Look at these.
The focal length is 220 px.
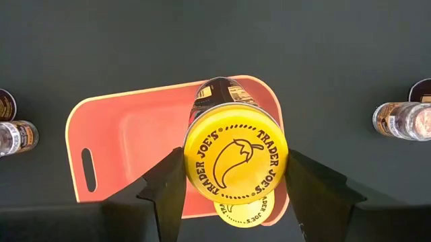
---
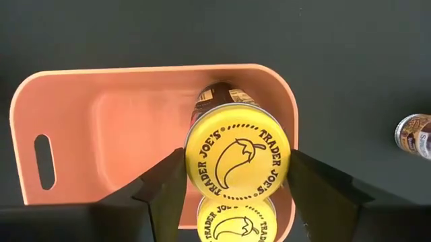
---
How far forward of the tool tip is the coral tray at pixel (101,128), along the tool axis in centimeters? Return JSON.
{"estimate_cm": 12.1}
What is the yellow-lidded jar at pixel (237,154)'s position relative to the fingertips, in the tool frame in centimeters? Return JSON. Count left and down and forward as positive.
{"left_cm": 0.1, "down_cm": -0.8, "forward_cm": -1.1}
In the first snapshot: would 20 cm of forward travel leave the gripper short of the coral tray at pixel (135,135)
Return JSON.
{"estimate": false}
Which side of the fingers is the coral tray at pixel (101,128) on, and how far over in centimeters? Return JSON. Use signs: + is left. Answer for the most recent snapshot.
{"left_cm": 13.5}
